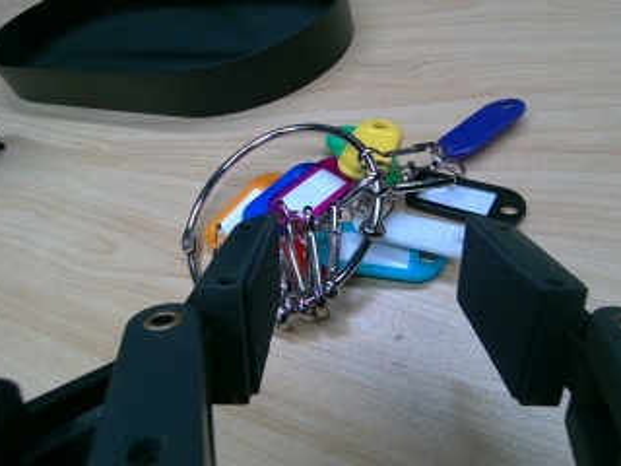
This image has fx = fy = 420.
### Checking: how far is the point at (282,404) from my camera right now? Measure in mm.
131 mm

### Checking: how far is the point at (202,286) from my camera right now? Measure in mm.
74 mm

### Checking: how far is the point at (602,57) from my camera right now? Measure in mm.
199 mm

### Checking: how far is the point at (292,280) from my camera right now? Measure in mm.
148 mm

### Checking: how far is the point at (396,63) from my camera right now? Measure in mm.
239 mm

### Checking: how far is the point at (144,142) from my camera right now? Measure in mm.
247 mm

